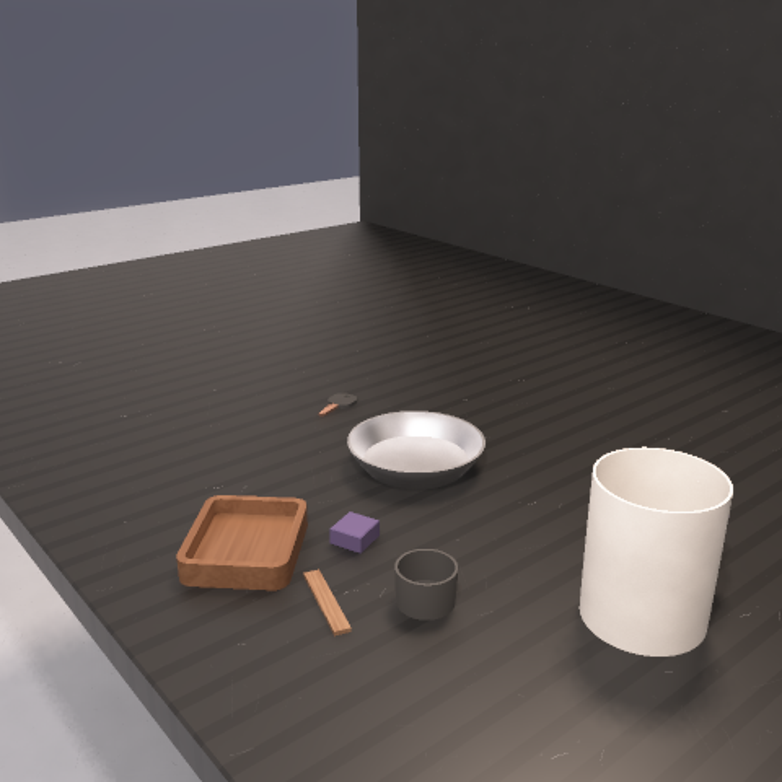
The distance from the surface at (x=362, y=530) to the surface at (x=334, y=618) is 82 mm.
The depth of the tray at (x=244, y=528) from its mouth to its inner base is 12 mm.
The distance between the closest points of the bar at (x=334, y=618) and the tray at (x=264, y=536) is 8 mm.
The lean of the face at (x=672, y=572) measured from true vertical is 0°.
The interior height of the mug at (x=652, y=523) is 87 mm.
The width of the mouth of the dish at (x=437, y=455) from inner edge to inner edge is 106 mm.
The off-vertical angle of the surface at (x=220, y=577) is 0°.
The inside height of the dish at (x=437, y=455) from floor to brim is 17 mm.
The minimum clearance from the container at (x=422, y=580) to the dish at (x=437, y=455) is 104 mm.
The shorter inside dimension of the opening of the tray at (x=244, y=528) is 62 mm.
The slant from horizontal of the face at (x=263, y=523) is 1°.
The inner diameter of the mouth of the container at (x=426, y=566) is 35 mm.
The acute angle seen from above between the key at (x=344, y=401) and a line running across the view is 59°.
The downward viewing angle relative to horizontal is 23°.
